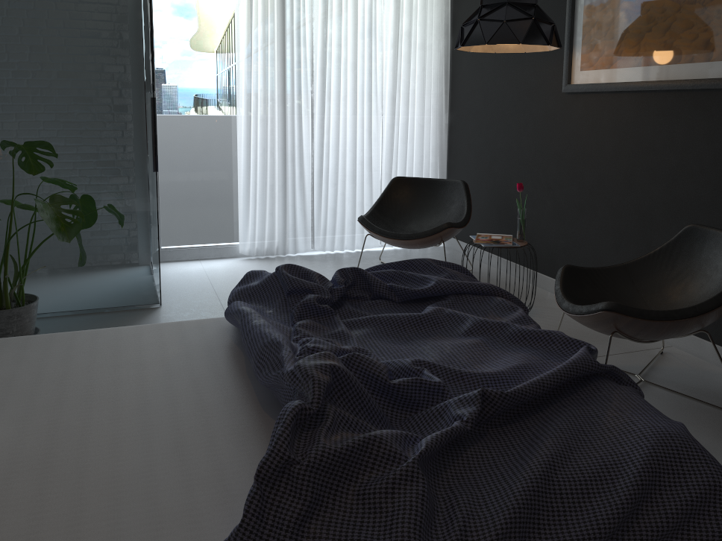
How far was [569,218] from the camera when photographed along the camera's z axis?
13.9ft

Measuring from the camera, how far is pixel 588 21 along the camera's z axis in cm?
387

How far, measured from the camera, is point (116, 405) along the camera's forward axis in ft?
5.88

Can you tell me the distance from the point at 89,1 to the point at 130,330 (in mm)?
2186

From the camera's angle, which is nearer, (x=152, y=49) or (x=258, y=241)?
(x=152, y=49)

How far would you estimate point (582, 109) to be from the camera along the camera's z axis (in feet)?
13.2

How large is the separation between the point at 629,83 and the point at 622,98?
5.0 inches

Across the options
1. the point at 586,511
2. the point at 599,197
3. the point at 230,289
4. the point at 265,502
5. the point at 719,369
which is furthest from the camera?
the point at 230,289

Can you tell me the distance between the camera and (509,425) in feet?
5.21

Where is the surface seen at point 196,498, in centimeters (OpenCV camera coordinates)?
(-33, 46, 139)

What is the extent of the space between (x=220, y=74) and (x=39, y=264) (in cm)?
210

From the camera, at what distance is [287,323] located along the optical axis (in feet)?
7.07

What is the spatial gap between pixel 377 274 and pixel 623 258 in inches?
77.9

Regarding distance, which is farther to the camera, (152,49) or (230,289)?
(230,289)

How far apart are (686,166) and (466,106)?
92.1 inches

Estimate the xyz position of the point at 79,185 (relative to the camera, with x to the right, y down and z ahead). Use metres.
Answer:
(-1.62, -0.49, 3.76)

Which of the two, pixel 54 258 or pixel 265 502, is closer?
pixel 265 502

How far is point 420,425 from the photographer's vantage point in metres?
1.58

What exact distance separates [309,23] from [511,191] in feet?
6.75

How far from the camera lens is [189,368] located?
2039mm

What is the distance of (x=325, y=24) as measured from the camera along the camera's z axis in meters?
5.06

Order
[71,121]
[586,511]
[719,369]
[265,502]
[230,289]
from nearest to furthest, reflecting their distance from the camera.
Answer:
[265,502], [586,511], [719,369], [71,121], [230,289]

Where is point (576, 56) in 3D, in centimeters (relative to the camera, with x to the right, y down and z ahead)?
(135, -133, 400)
